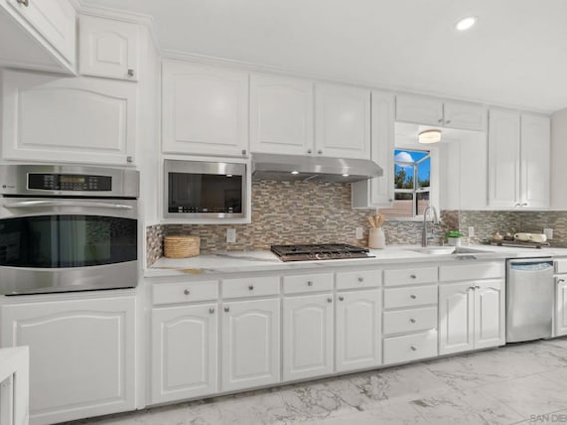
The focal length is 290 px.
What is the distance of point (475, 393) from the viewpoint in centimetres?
202

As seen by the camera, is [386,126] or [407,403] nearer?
[407,403]

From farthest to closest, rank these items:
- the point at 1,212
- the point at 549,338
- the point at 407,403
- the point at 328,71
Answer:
the point at 549,338
the point at 328,71
the point at 407,403
the point at 1,212

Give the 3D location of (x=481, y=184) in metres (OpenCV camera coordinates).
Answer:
(2.03, -0.29, 2.97)

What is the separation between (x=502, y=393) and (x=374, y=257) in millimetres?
1270

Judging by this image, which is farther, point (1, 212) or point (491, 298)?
point (491, 298)

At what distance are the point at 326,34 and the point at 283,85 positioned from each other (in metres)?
0.54

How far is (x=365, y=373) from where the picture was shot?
2.27 metres

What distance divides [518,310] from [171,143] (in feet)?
10.9

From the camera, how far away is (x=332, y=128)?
243cm

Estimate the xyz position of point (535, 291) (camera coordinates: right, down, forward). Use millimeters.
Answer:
(2356, 736, 2689)

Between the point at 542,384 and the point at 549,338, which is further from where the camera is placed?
the point at 549,338

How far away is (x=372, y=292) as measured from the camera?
2210 millimetres

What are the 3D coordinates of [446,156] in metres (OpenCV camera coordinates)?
(1.85, -0.64, 3.28)

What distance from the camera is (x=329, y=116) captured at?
242 centimetres

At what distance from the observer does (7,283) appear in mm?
1551

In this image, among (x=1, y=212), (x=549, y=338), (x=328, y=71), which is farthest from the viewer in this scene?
(x=549, y=338)

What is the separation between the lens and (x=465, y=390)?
6.76 ft

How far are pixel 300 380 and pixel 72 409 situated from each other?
1.39 m

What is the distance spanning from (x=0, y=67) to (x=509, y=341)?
13.8 feet

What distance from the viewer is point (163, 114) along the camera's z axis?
205 centimetres

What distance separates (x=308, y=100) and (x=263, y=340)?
1.85 metres

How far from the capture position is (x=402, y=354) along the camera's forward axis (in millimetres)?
2293
